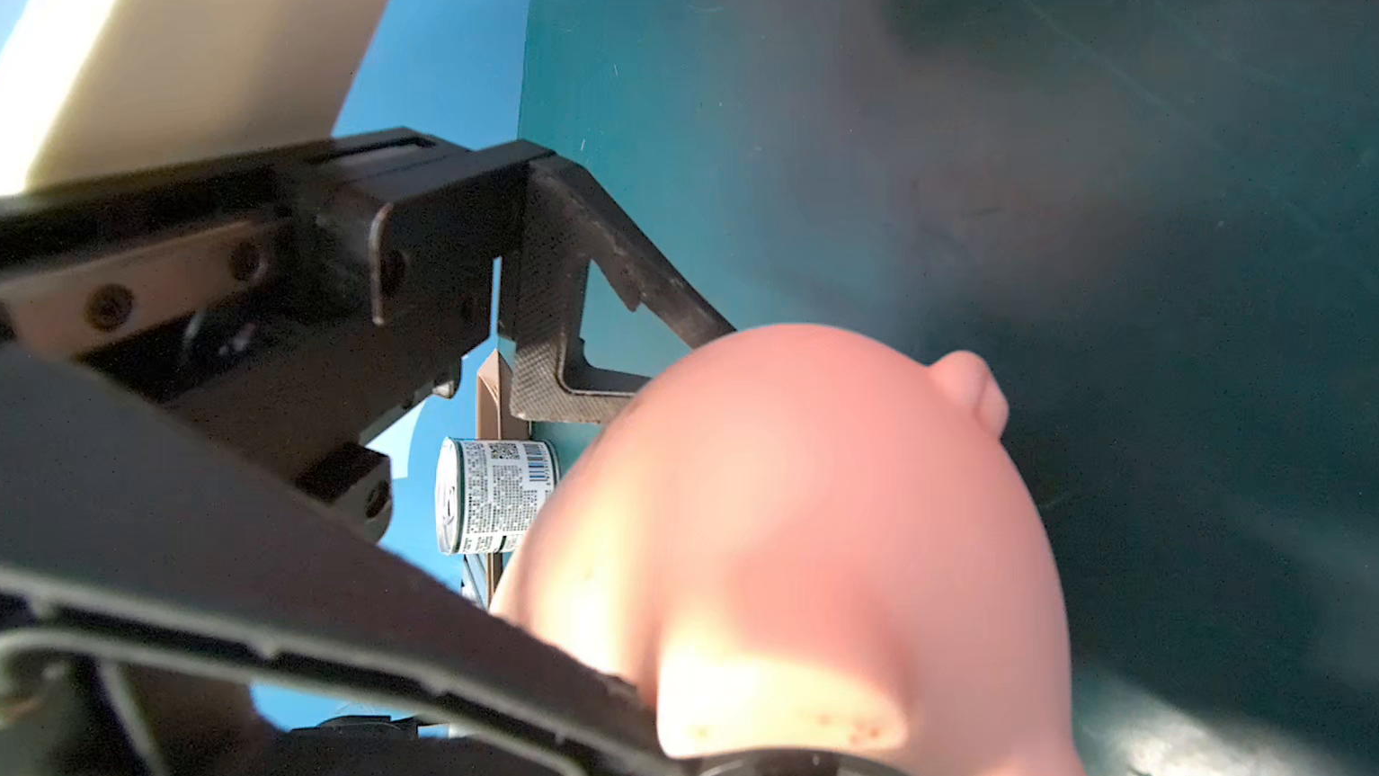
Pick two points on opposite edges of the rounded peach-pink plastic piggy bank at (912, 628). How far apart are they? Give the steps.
Physical span ≈ 9.0 cm
Endpoints: (633, 400), (1081, 766)
Span in pixels = √((1081 − 633)² + (766 − 400)²) = 578 px
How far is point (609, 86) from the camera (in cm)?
34.7
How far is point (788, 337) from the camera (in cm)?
10.2
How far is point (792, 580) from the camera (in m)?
0.08
